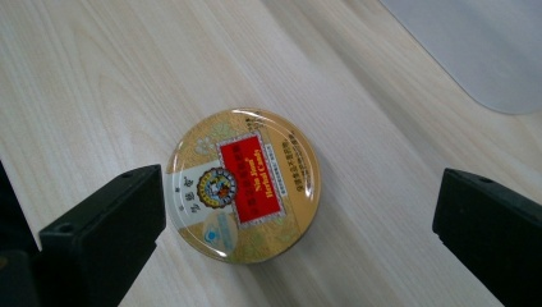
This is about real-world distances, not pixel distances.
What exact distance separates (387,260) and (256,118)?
0.306 feet

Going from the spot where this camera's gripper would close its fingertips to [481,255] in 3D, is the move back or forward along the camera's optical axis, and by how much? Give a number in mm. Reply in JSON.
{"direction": "back", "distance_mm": 41}

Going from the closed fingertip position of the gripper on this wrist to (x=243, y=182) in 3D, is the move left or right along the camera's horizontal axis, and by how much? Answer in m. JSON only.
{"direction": "left", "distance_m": 0.020}

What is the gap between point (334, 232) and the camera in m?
0.138

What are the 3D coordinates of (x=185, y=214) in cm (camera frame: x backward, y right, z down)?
(-11.7, -3.5, 2.5)

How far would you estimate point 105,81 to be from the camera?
162mm

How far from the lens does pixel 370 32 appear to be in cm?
16.6

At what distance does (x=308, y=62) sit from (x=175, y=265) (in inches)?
5.15

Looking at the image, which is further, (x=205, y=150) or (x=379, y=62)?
(x=379, y=62)

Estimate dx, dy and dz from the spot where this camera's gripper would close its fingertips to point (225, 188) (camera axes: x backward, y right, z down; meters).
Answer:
(-0.007, -0.028, 0.007)

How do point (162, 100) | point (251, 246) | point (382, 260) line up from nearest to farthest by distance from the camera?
point (251, 246)
point (382, 260)
point (162, 100)

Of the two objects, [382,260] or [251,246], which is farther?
[382,260]

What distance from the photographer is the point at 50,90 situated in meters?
0.161

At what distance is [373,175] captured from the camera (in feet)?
0.475

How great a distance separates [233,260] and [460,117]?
142 mm

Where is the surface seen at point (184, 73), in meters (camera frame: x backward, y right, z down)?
(-0.162, -0.050, -0.047)

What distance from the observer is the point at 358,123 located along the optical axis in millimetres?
152

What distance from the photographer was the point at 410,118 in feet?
0.500

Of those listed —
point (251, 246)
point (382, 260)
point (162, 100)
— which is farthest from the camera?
point (162, 100)

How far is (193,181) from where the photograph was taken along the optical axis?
0.395ft

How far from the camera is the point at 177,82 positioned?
160 millimetres

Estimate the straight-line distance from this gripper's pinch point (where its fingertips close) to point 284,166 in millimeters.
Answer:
10

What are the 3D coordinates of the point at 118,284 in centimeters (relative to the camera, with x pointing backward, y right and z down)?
(-6.5, -3.6, 3.1)

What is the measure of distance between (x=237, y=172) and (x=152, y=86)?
0.266 ft

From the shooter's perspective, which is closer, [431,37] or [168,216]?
[168,216]

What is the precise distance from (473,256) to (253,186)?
0.256 ft

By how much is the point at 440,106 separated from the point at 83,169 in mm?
198
